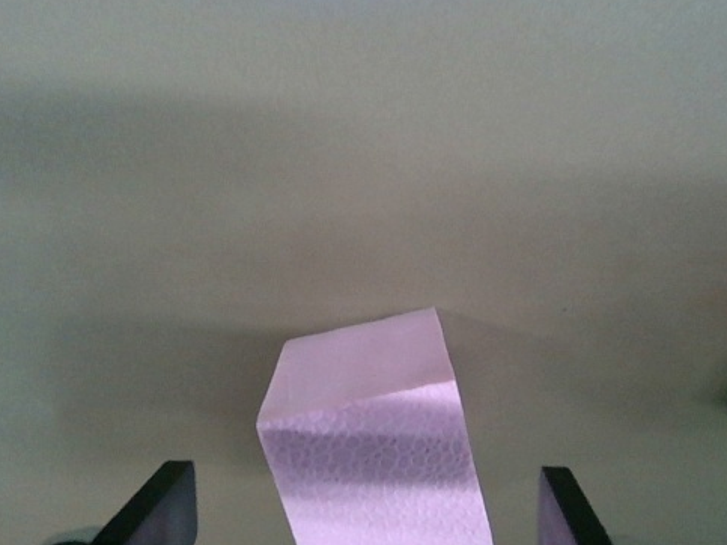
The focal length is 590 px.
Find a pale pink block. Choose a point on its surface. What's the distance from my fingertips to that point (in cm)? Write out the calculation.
Where the fingertips would meet: pixel (368, 495), depth ~ 16.4 cm
Pale pink block: pixel (361, 429), depth ~ 16.2 cm
Ahead = object depth - fingertip depth = 16.2 - 16.4 = -0.2 cm
Right of the fingertips ~ -0.2 cm
Down from the fingertips ~ -1.9 cm
Total distance = sqrt(ahead**2 + right**2 + down**2) = sqrt((-0.2)**2 + (-0.2)**2 + (-1.9)**2) = 1.9 cm
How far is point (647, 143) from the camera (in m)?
0.19
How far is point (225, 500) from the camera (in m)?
0.25
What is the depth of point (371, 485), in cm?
16.8
